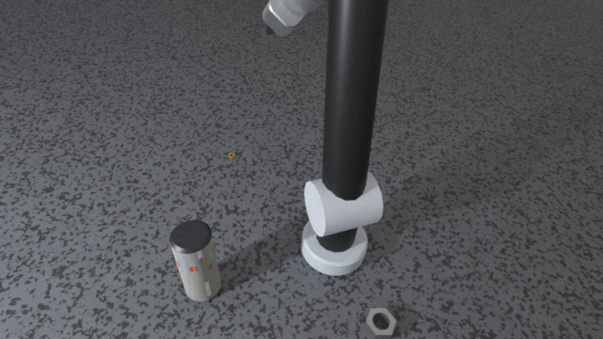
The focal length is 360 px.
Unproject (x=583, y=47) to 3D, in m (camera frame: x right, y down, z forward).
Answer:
(1.066, -0.462, 1.351)

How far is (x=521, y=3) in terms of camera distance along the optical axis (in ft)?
5.624

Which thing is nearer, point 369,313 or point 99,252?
point 369,313

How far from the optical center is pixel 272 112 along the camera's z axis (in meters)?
0.911

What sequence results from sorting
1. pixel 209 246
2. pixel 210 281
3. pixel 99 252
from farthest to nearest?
pixel 99 252
pixel 210 281
pixel 209 246

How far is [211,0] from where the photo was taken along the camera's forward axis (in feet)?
4.894

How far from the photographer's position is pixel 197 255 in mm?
453

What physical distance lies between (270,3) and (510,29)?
1.334 metres

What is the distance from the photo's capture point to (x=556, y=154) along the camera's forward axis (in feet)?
2.796

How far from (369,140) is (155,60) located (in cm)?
86.5

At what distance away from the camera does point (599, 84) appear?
1.133 metres

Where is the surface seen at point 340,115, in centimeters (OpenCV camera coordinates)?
(4.7, -6.5, 42.7)

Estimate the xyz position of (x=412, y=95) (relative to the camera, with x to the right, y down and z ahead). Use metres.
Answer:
(0.314, -0.209, 1.014)

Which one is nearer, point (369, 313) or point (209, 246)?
point (209, 246)

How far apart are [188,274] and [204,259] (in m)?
0.035

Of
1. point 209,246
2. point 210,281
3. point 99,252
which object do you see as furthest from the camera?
point 99,252

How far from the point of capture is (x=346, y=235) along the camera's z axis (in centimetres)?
54.2

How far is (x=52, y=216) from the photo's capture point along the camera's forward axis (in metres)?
0.633

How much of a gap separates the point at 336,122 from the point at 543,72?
1087mm

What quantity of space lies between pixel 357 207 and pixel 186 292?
284mm

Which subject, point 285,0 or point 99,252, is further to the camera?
point 99,252

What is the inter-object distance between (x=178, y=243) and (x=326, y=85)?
0.885ft

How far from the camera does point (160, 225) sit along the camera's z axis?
63.2 cm
